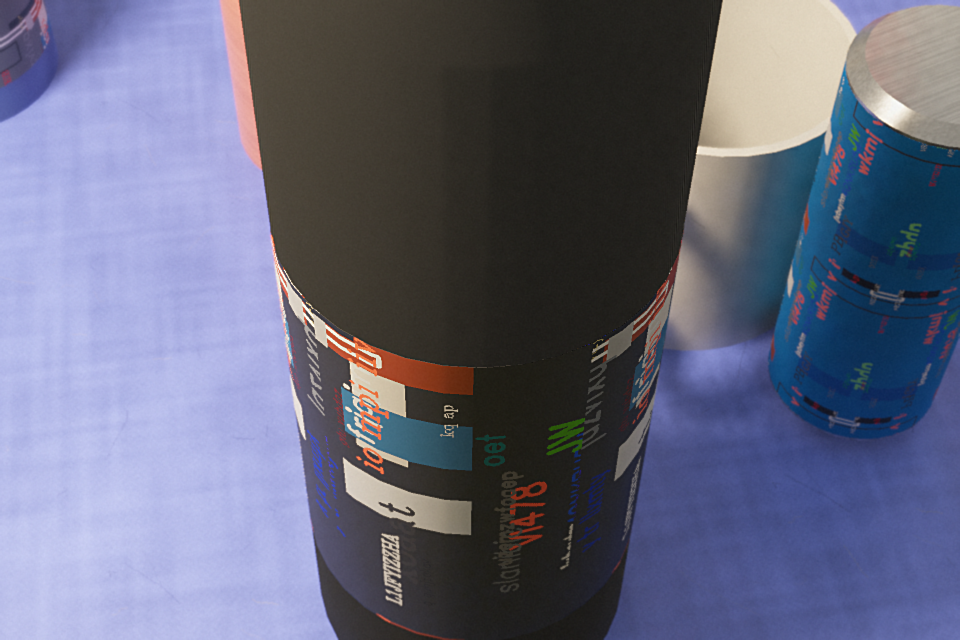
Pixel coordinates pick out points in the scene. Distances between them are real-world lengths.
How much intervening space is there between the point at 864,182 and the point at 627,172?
5.82 inches

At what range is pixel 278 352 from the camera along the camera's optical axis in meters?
0.496

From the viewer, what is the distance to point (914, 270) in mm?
410

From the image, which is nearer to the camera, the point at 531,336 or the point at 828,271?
the point at 531,336

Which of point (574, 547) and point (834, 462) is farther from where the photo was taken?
point (834, 462)

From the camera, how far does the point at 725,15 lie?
1.635 ft

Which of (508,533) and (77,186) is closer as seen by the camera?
(508,533)

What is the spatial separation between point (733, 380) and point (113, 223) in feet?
0.714

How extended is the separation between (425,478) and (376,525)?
0.100ft

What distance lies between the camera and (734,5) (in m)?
0.494

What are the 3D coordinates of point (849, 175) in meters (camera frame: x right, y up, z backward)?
(0.096, 0.038, -0.401)

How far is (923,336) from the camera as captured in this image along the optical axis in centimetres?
43.3

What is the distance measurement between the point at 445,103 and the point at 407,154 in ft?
0.048

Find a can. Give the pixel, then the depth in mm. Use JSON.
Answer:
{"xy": [879, 237], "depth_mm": 405}

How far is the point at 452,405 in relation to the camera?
12.18 inches

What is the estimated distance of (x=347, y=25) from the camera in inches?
9.49

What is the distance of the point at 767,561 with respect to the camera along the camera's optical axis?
1.477 feet

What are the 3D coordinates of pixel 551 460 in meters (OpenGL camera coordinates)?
(0.015, -0.030, -0.330)
